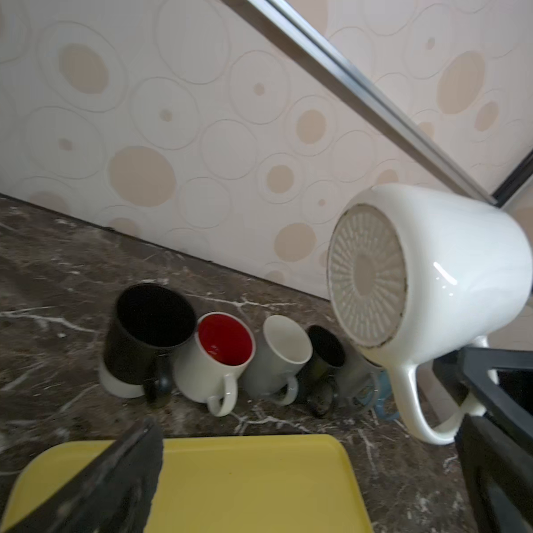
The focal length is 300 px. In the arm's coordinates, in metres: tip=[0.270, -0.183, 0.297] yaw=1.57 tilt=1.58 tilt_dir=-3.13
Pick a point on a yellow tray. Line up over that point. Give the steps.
Yellow tray: pixel (276, 482)
Where the gripper would land: below the picture
Error right in the picture ≈ 0.144 m
Error up in the picture ≈ 0.165 m
Picture right, in the arm's axes = (cos(yaw), sin(yaw)) = (cos(1.57), sin(1.57)) = (0.001, 1.000)
Picture up, in the arm's axes = (-sin(yaw), cos(yaw)) = (-1.000, 0.001)
Move = error right × picture right + error up × picture up = 0.144 × (0.001, 1.000) + 0.165 × (-1.000, 0.001) = (-0.165, 0.144) m
Target = tip + move = (0.270, -0.183) + (-0.165, 0.144) = (0.105, -0.039) m
Distance to move = √((-0.165)² + 0.144²) = 0.219 m
Lined up before moving (within 0.02 m)? 0.219 ≥ 0.02, so no
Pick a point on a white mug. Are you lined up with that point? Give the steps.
White mug: pixel (431, 258)
Where the gripper would land: below the picture
Error right in the picture ≈ 0.023 m
Error up in the picture ≈ 0.053 m
Picture right, in the arm's axes = (cos(yaw), sin(yaw)) = (cos(1.57), sin(1.57)) = (0.001, 1.000)
Picture up, in the arm's axes = (-sin(yaw), cos(yaw)) = (-1.000, 0.001)
Move = error right × picture right + error up × picture up = 0.023 × (0.001, 1.000) + 0.053 × (-1.000, 0.001) = (-0.053, 0.023) m
Target = tip + move = (0.270, -0.183) + (-0.053, 0.023) = (0.217, -0.160) m
Distance to move = √((-0.053)² + 0.023²) = 0.058 m
Lined up (within 0.02 m)? 0.058 ≥ 0.02, so no
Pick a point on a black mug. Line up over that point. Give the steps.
Black mug: pixel (152, 324)
Where the gripper would land: below the picture
Error right in the picture ≈ -0.080 m
Error up in the picture ≈ 0.247 m
Picture right, in the arm's axes = (cos(yaw), sin(yaw)) = (cos(1.57), sin(1.57)) = (0.001, 1.000)
Picture up, in the arm's axes = (-sin(yaw), cos(yaw)) = (-1.000, 0.001)
Move = error right × picture right + error up × picture up = -0.080 × (0.001, 1.000) + 0.247 × (-1.000, 0.001) = (-0.247, -0.080) m
Target = tip + move = (0.270, -0.183) + (-0.247, -0.080) = (0.023, -0.263) m
Distance to move = √((-0.247)² + (-0.080)²) = 0.260 m
Lined up before moving (within 0.02 m)? 0.260 ≥ 0.02, so no
